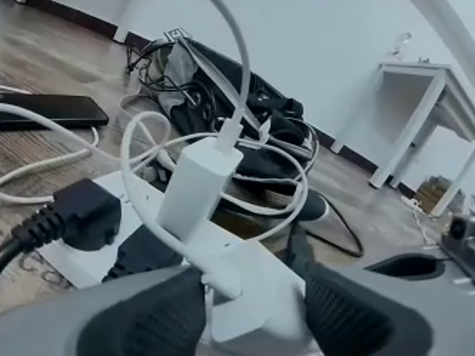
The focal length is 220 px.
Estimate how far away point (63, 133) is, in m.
0.194
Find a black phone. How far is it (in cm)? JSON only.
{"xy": [75, 112], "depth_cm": 22.4}
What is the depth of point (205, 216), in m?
0.123
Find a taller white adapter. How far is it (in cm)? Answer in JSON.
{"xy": [205, 170], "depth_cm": 11.0}
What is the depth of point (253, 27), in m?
1.208
